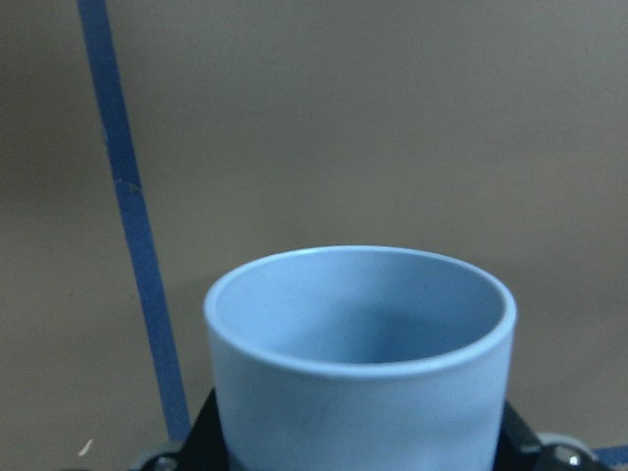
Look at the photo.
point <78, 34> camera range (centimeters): 16.4
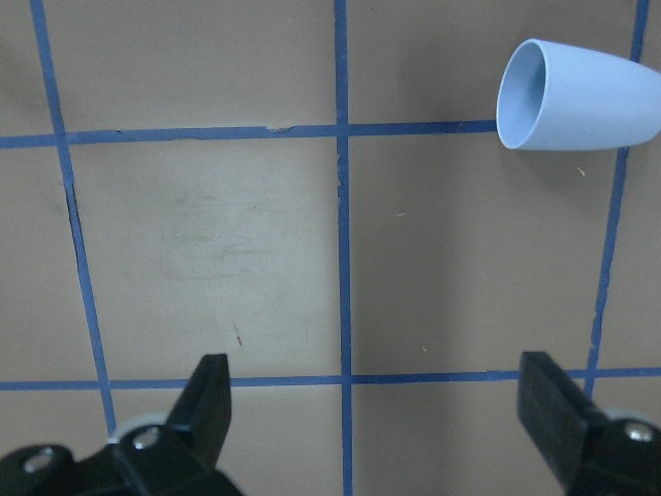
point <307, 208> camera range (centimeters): 42.6
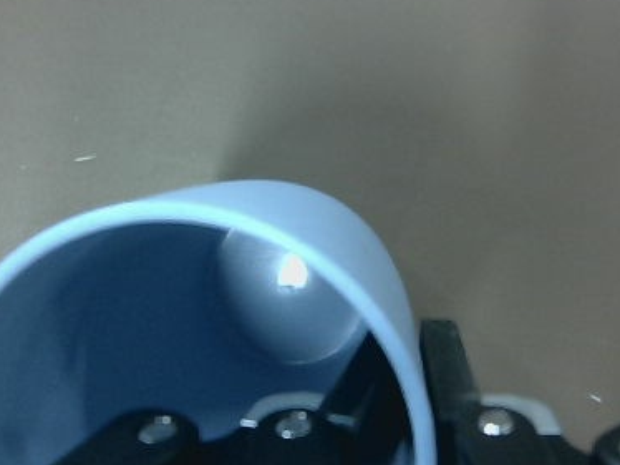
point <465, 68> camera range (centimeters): 21.7
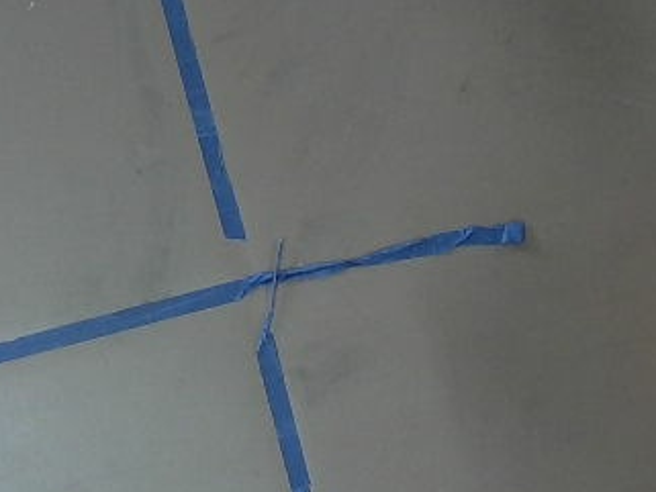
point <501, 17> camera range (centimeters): 45.9
